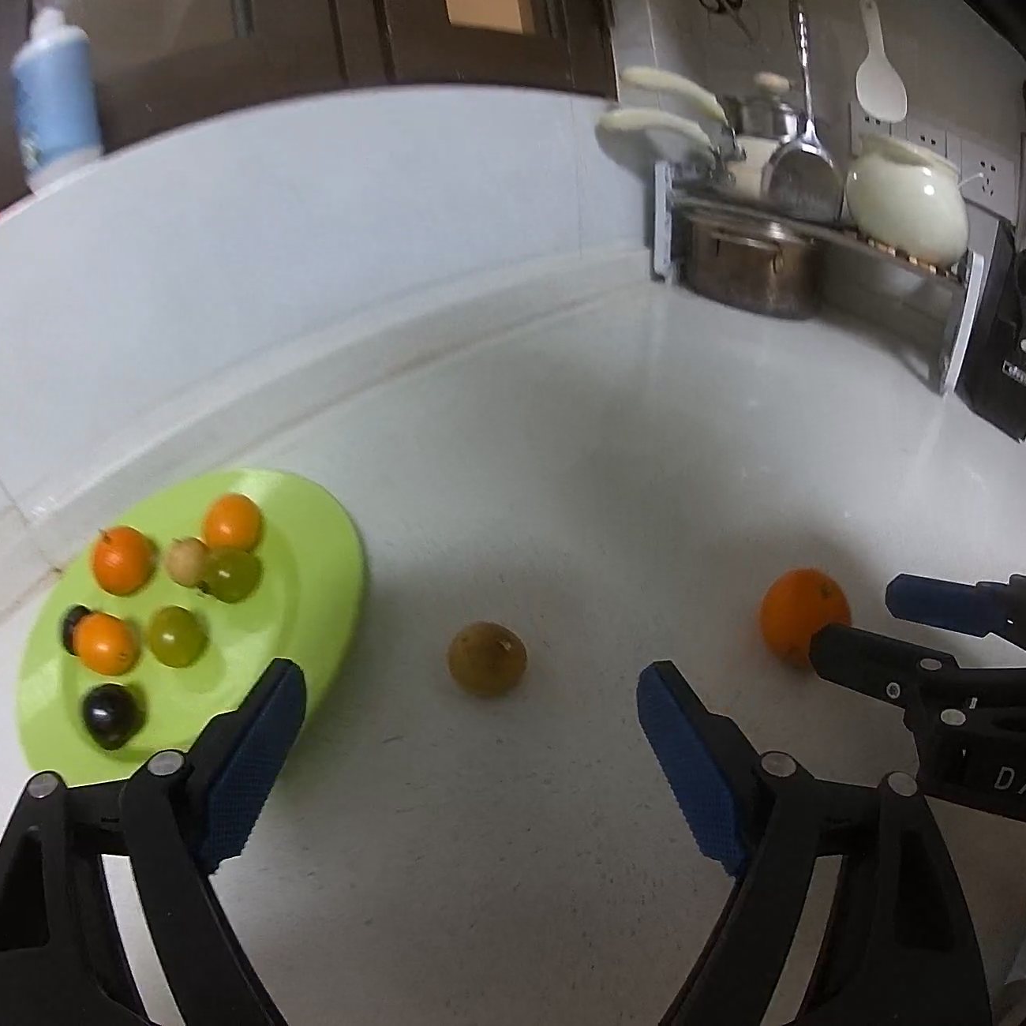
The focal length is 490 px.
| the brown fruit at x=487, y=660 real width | 3 centimetres |
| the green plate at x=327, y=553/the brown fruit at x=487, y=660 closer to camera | The brown fruit |
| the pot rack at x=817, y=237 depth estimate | 36 centimetres |
